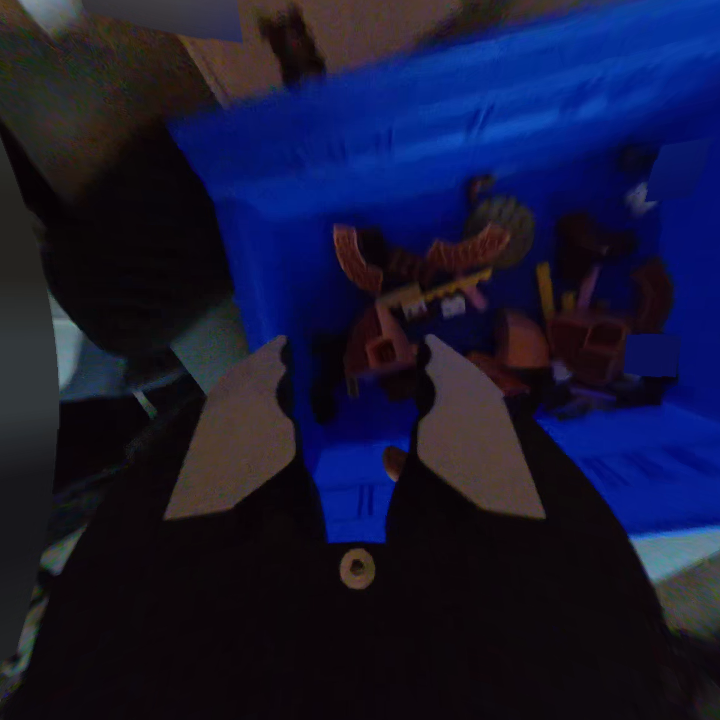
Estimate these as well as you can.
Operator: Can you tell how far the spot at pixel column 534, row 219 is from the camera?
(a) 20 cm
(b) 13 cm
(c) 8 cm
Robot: a
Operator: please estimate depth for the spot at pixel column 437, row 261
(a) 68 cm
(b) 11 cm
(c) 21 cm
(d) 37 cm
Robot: c
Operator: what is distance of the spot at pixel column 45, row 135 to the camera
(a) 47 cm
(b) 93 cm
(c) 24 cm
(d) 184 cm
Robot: c
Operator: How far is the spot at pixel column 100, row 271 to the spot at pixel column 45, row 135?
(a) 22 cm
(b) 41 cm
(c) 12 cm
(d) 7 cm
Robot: c
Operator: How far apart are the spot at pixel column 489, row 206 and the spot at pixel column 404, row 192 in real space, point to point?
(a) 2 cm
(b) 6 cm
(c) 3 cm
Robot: b
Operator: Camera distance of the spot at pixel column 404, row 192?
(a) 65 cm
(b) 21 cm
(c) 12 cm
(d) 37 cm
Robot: b
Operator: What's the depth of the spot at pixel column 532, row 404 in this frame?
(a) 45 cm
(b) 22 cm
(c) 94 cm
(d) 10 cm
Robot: b
